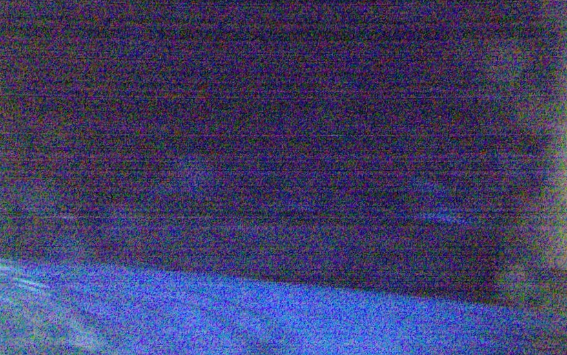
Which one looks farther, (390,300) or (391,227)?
(391,227)

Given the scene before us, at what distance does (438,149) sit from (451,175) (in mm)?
697

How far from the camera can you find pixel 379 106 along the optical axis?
1692 centimetres

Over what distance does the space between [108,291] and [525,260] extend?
8.49 m

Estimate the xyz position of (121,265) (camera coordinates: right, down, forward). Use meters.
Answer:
(-3.27, 1.71, 12.94)

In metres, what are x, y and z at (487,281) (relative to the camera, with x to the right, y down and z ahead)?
(4.30, 2.09, 13.11)

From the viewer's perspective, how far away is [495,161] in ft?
49.4

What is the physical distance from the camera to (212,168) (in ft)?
48.1

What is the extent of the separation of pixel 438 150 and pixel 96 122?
847cm

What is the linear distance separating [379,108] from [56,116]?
8000 millimetres

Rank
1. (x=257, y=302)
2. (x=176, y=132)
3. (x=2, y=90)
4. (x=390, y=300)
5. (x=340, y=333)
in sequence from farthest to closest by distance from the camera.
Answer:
(x=176, y=132) → (x=2, y=90) → (x=390, y=300) → (x=257, y=302) → (x=340, y=333)

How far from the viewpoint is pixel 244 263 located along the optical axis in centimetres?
1358

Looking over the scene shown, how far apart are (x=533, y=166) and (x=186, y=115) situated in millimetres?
8454

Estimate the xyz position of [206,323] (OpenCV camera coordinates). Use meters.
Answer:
(-0.94, 1.74, 7.82)

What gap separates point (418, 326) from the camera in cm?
885

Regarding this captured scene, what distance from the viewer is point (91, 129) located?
14.6 meters

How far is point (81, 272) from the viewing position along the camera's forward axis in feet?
37.5

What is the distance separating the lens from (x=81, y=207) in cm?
1339

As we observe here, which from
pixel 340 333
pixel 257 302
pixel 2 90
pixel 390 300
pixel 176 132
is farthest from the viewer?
pixel 176 132

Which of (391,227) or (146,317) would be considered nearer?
(146,317)

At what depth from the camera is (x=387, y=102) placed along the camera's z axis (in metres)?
16.7

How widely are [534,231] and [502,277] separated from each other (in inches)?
44.2

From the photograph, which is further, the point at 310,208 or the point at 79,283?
the point at 310,208
